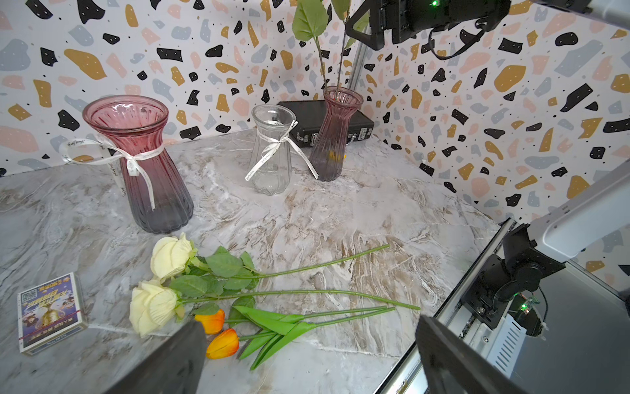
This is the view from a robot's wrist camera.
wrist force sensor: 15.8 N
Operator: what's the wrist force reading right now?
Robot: The wrist force sensor reads 15.8 N.
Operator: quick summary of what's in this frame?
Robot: A marble-look tabletop with glass vases, loose white roses and orange tulips, and robot arms reaching in from the right.
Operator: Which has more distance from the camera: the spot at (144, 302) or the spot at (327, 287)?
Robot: Looks like the spot at (327, 287).
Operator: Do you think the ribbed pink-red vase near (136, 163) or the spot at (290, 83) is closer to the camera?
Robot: I'd say the ribbed pink-red vase near (136, 163).
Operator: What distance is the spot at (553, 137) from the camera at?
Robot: About 57.1 centimeters from the camera.
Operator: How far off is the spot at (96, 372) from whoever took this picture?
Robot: 28.8 centimeters.
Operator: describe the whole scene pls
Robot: Three glass vases stand toward the back of a marble-look table, two pinkish and one clear, with leafy stems in the right-hand one. White roses and orange tulips lie loose in front of them, and a small card-deck-like box sits at the left. The backdrop is a terrazzo-patterned wall, with parts of robot arms on the right and dark gripper fingers at the bottom edge.
